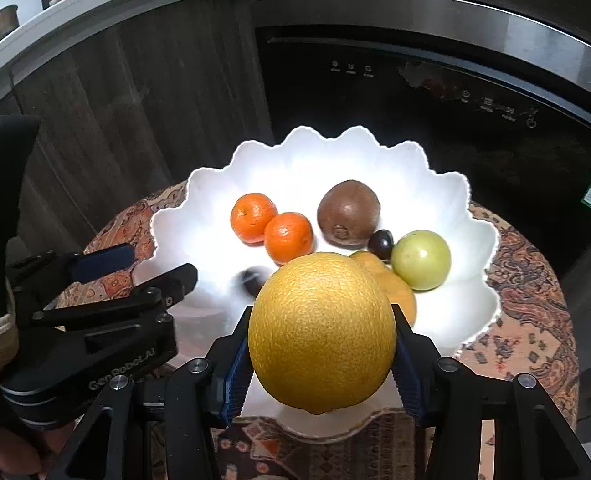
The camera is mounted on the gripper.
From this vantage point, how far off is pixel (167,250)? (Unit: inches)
9.3 in
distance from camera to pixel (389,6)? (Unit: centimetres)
22.8 cm
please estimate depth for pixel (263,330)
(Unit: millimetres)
86 mm
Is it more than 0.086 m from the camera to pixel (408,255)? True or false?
true
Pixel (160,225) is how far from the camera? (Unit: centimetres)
23.8 cm
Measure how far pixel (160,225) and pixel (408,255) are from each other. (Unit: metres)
0.213 m
